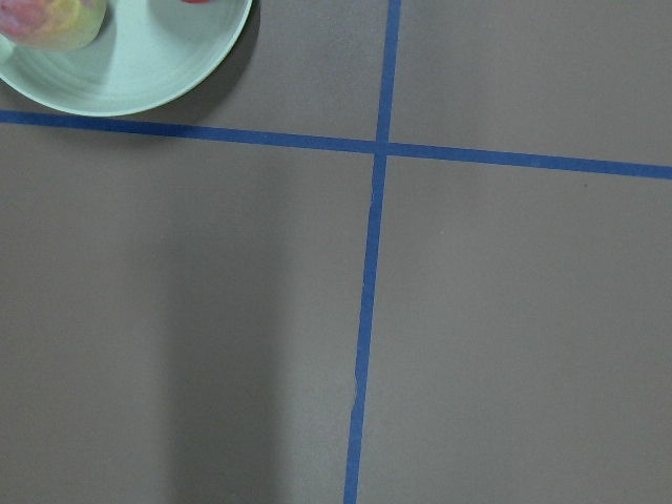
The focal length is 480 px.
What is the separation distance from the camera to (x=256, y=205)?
38.6cm

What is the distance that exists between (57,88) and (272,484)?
35.1 cm

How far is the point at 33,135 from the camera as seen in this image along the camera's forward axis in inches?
15.13

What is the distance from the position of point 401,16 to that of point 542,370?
0.997 ft

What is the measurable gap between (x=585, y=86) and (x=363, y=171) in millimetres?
189

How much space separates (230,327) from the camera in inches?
15.25

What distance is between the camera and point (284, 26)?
0.383 metres

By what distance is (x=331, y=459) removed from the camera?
38.9 cm

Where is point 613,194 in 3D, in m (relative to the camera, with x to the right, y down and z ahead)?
(0.222, -0.044, 0.386)

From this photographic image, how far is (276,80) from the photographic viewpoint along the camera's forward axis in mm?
384

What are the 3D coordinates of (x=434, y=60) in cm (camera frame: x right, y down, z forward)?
(7.8, -15.1, 38.4)

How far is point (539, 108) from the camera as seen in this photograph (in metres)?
0.385

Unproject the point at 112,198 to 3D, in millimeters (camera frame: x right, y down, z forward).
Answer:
(-178, -41, 385)

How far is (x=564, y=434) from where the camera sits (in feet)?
1.278

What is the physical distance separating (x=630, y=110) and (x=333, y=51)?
241 millimetres

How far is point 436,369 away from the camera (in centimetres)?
38.8

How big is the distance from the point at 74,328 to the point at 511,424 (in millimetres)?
359

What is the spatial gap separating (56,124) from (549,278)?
16.23 inches
